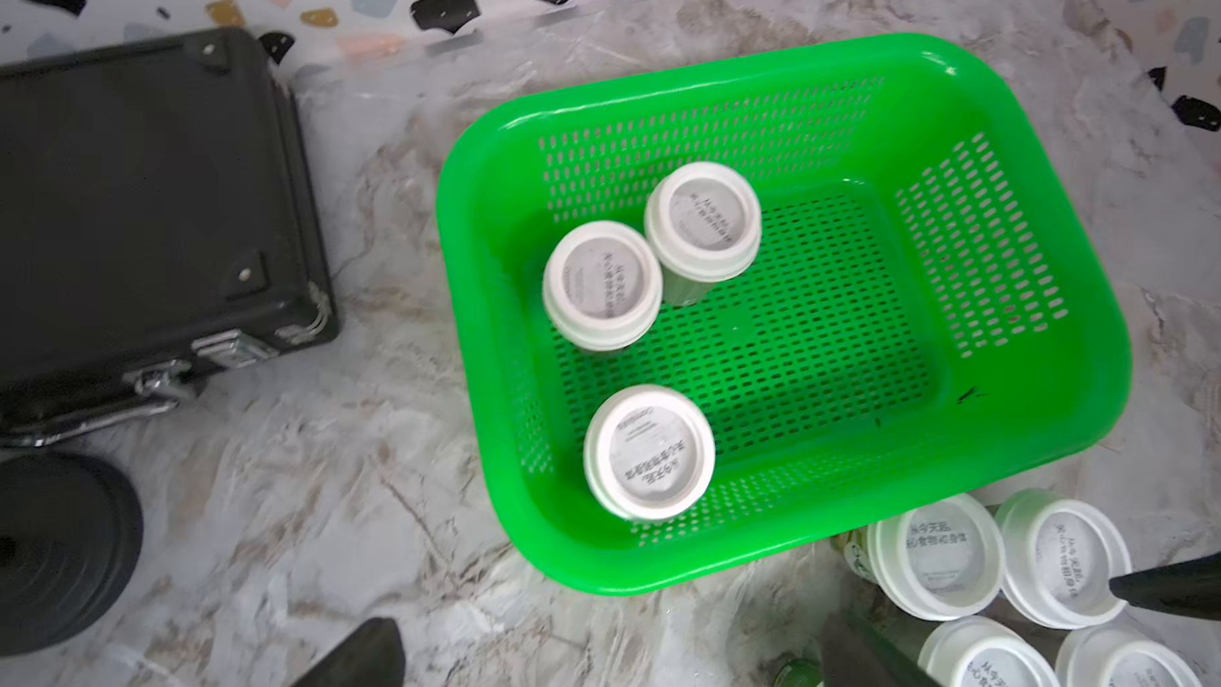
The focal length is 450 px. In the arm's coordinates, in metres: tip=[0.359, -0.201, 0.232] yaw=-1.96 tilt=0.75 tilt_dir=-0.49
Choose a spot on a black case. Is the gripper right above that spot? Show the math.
Black case: pixel (126, 191)
Going straight down, the gripper lands at: (587, 568)
Error right in the image ~ -0.279 m
Error up in the image ~ 0.201 m
Image right, in the arm's axes = (cos(yaw), sin(yaw)) = (cos(-1.96), sin(-1.96)) = (-0.379, -0.925)
Image up, in the arm's axes = (-sin(yaw), cos(yaw)) = (0.925, -0.379)
Move = error right * image right + error up * image up = -0.279 * (-0.379, -0.925) + 0.201 * (0.925, -0.379) = (0.292, 0.182) m
New position = tip + move = (0.359, -0.201) + (0.292, 0.182) = (0.651, -0.019) m
Length of the move = sqrt(0.292**2 + 0.182**2) = 0.344 m
Lined up (within 0.02 m)? 0.344 >= 0.02, so no
